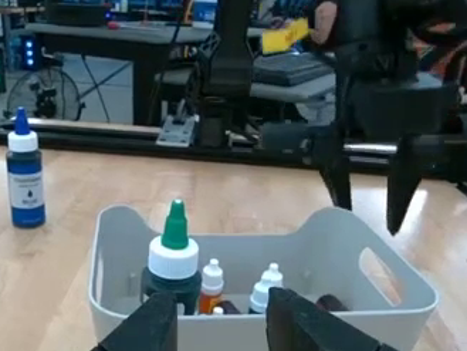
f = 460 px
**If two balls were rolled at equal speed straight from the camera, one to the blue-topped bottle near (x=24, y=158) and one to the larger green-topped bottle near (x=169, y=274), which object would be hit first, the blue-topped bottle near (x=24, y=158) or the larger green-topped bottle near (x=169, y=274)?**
The larger green-topped bottle

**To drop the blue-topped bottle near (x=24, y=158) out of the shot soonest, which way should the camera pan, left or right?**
Right

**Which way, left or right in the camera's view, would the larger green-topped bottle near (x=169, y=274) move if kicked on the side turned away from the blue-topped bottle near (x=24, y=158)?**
Left

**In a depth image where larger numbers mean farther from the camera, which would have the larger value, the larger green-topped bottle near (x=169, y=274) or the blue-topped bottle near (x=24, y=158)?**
The blue-topped bottle

